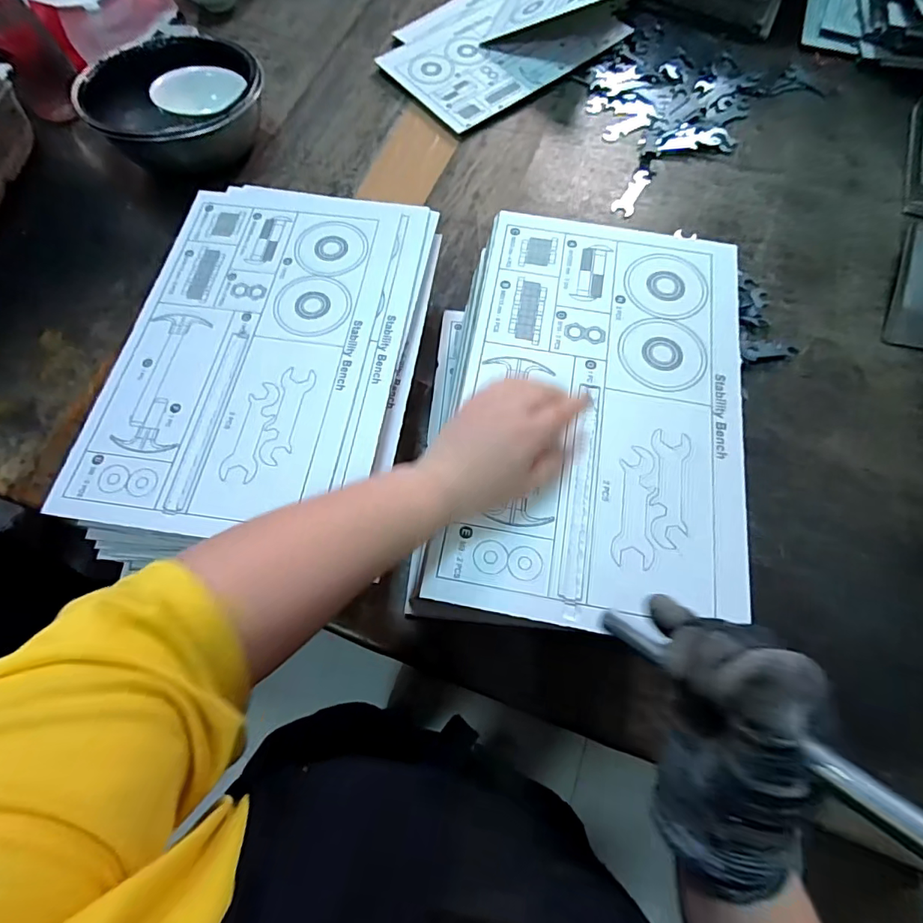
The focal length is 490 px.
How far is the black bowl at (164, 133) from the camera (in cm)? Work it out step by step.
Edges: (72, 104), (261, 104)
Real span across the view ~ 27.9 cm
Span in pixels = 261 - 72 = 189 px
Depth = focal length * real span / span in pixels = 490 * 27.9 / 189 = 72.3 cm
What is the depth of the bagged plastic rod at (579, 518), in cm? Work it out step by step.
Edges: (588, 385), (567, 620)
Real span across the view ~ 17.7 cm
Span in pixels = sqrt((588 - 567)**2 + (620 - 385)**2) = 236 px
Depth = focal length * real span / span in pixels = 490 * 17.7 / 236 = 36.8 cm
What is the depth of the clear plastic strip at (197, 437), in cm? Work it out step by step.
Edges: (241, 325), (172, 513)
Real span across the view ~ 17.4 cm
Span in pixels = sqrt((241 - 172)**2 + (513 - 325)**2) = 200 px
Depth = focal length * real span / span in pixels = 490 * 17.4 / 200 = 42.6 cm
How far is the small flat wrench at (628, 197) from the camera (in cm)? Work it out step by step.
Edges: (644, 169), (618, 216)
Real span across the view ~ 7.8 cm
Span in pixels = sqrt((644 - 618)**2 + (216 - 169)**2) = 54 px
Depth = focal length * real span / span in pixels = 490 * 7.8 / 54 = 70.8 cm
